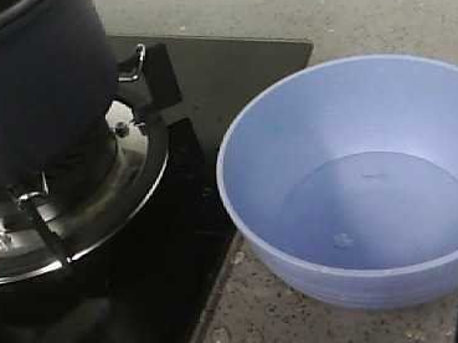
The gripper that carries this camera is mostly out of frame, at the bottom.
In the wrist camera image, the vertical offset of the pot at pixel (4, 72) from the gripper's pointing line is 15 millimetres up.
Measured sideways from the fingers, the position of the pot at pixel (4, 72) is 129 millimetres to the left.
The image puts the pot at pixel (4, 72) at a depth of 281 millimetres.
